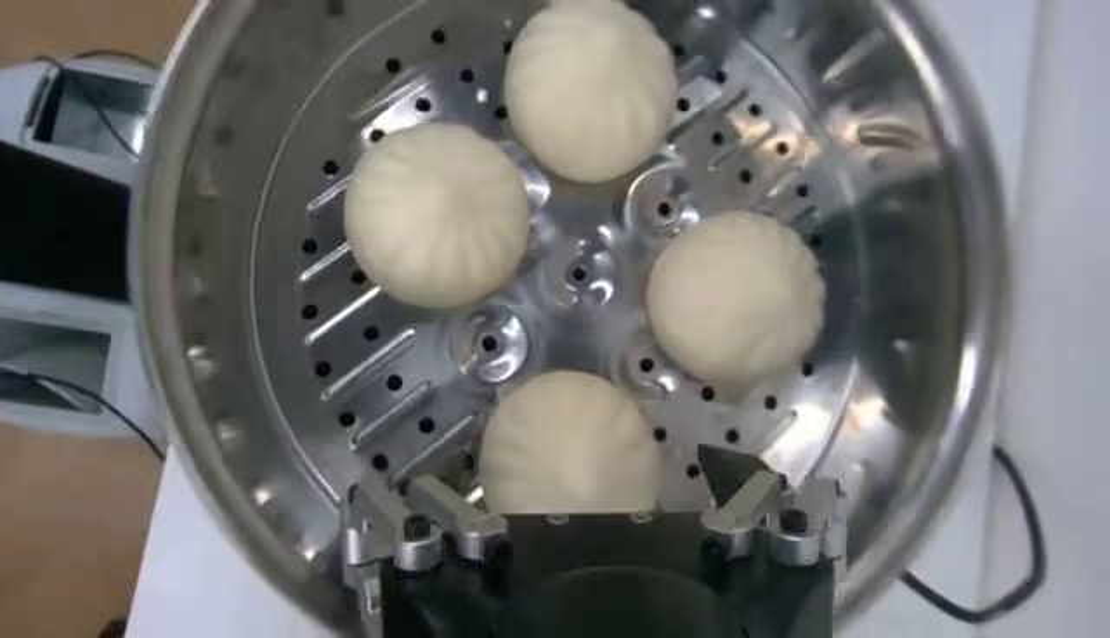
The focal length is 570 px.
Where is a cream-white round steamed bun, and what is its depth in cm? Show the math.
Pixel: (437, 198)
Opposite edges: (344, 215), (528, 215)
Size in pixels = 528 − 344 = 184 px
Physical size ≈ 7.0 cm
Depth = focal length × physical size / size in pixels = 570 × 7.0 / 184 = 21.7 cm
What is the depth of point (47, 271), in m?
0.723
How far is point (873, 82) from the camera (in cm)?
23.4
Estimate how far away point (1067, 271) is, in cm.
41.8
